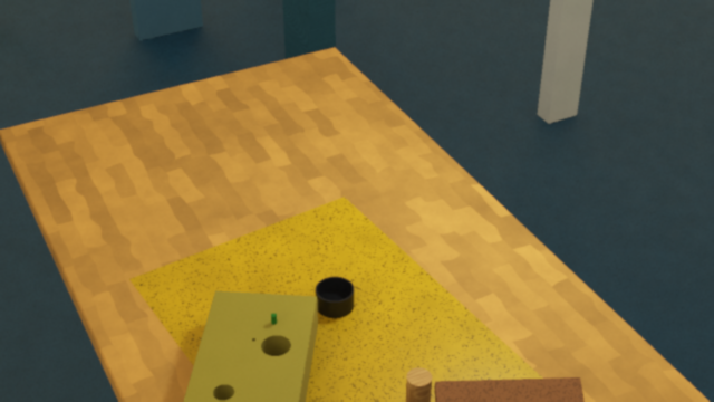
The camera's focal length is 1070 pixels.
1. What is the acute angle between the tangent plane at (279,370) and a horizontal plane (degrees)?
0
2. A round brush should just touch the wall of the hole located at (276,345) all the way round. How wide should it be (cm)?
3
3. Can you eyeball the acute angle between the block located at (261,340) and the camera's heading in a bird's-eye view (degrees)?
5
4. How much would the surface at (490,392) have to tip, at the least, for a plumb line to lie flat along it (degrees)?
72
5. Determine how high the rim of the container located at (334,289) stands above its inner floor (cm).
2
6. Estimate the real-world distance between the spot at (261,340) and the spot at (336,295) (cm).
15
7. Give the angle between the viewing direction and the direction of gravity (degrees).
54
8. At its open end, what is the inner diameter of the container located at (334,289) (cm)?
4
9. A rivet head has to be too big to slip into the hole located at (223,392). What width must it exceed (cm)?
2
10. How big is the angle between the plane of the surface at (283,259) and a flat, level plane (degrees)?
0
